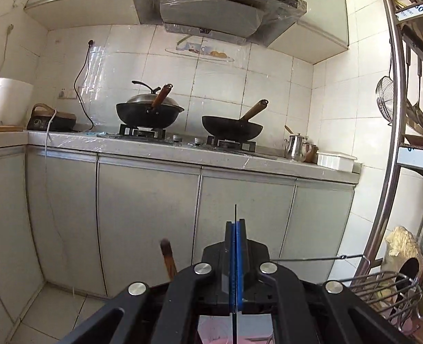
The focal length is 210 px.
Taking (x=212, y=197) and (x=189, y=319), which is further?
(x=212, y=197)

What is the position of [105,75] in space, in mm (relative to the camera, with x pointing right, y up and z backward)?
(-703, 620, -1153)

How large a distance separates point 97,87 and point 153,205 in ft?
3.08

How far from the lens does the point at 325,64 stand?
3.895ft

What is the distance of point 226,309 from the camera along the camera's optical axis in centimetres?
6.6

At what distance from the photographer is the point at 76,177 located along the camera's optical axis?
699mm

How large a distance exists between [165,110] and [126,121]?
0.666ft

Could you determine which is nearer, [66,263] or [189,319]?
[189,319]

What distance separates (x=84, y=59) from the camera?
110.3cm

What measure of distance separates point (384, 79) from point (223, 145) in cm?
79.9

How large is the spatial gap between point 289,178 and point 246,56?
931mm

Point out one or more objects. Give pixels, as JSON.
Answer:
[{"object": "wire rack", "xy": [385, 289]}, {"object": "thin black chopstick", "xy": [235, 340]}]

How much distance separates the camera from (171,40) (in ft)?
3.88

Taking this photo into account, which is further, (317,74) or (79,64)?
(317,74)

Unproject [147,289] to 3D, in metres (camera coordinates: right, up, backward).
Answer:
(-0.025, -0.043, -0.067)

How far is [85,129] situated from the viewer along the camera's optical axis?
3.872 feet

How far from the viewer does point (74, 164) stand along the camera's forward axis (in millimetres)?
691

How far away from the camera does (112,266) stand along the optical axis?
2.556 ft
